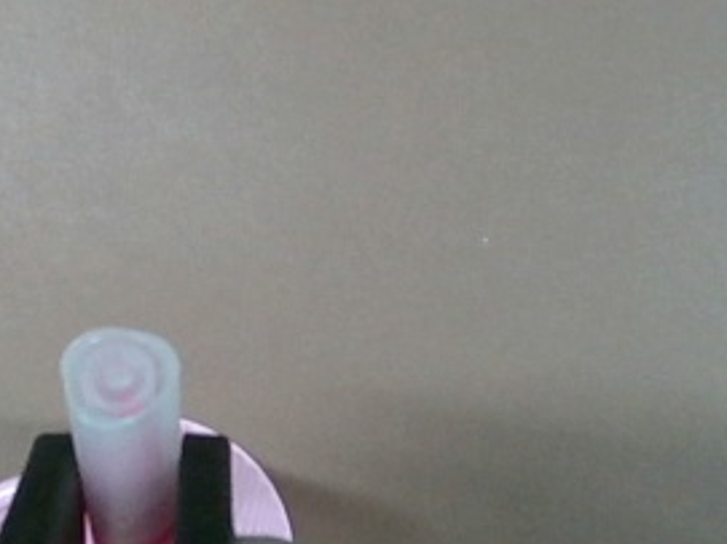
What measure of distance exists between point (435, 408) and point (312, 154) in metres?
0.08

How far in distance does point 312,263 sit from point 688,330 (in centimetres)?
10.8

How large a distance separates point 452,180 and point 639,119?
5.7 centimetres

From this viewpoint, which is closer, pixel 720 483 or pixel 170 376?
pixel 170 376

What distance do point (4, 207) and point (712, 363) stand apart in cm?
21.2

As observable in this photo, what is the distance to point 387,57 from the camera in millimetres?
312

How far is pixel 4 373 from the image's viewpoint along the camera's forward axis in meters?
0.31

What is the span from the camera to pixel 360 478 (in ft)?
1.03

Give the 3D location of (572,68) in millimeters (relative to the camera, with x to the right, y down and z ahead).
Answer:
(61, -60, 314)

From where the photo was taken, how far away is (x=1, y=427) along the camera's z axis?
1.022ft

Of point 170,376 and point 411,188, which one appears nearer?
point 170,376

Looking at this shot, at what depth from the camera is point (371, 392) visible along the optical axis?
1.032ft

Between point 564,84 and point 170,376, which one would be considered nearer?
point 170,376

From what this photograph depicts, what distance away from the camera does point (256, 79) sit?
0.31 m

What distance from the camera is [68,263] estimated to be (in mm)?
311

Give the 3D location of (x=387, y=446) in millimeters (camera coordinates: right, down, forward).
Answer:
(6, 50, 315)

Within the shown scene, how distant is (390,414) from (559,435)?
48mm

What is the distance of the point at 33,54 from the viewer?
30.9cm

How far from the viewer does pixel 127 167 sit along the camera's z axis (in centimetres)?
31.1

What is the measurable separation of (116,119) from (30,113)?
0.03 m

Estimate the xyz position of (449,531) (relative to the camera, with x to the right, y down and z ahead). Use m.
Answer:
(0.023, 0.074, 0.316)
